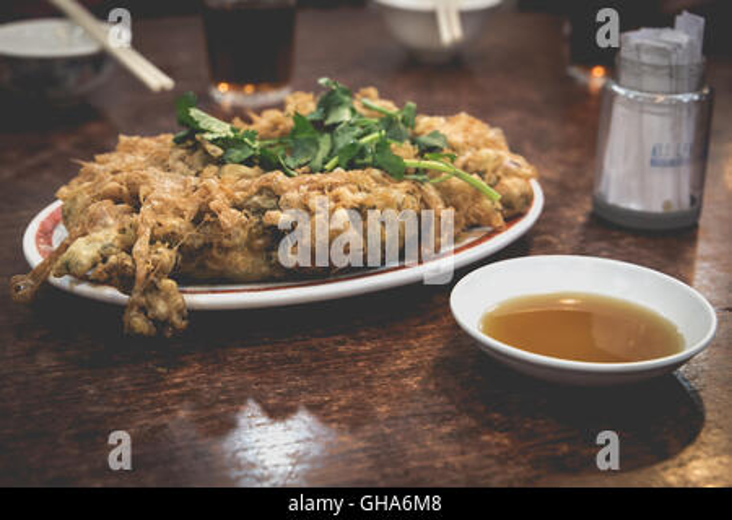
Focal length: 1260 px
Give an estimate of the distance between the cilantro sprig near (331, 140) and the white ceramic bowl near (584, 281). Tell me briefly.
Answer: It comes to 0.141 m.
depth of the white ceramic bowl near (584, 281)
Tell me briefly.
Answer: Roughly 0.540 m from the viewpoint.
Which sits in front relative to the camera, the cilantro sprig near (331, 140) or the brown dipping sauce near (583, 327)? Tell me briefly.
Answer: The brown dipping sauce is closer.
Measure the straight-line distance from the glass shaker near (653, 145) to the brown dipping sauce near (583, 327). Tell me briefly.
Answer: I'd say 0.147 m.
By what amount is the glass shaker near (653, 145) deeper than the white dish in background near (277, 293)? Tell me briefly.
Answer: Just about 0.103 m.
